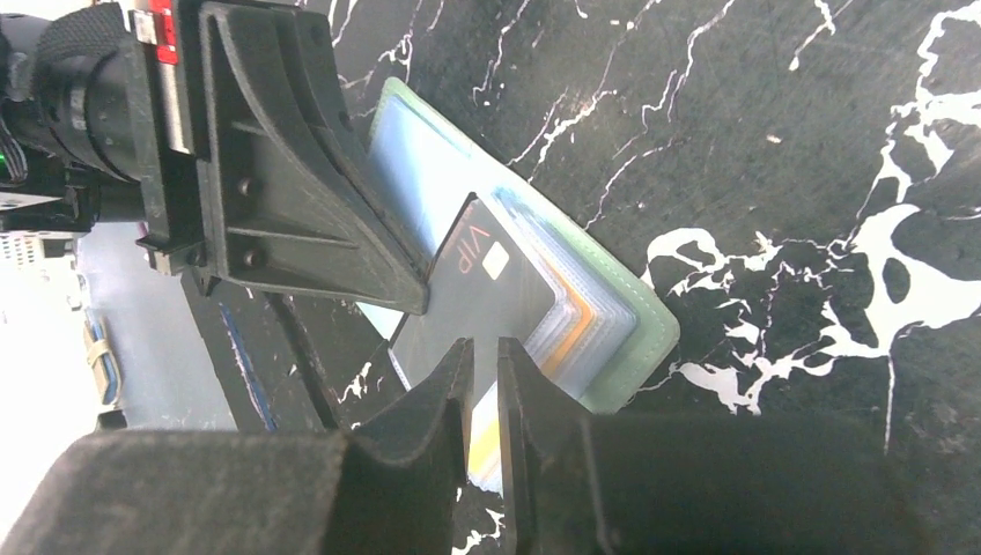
**Question:** How far forward of the tool tip is the dark grey credit card at x=492, y=297, along the tool axis in centimeters?
**Answer:** 2.6 cm

**Question:** Sighting down the gripper, is the dark grey credit card at x=492, y=297 within 2 cm of that line? Yes or no?
**Answer:** yes

